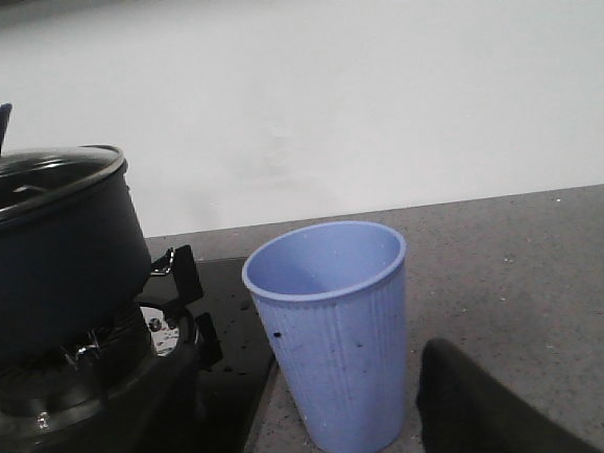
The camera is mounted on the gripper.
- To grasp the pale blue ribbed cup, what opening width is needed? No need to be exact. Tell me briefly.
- Maybe 0.07 m.
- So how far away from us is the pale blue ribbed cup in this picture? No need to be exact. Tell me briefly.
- Roughly 0.23 m from the viewpoint.
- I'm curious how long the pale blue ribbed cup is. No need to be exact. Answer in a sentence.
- It's 0.12 m long.
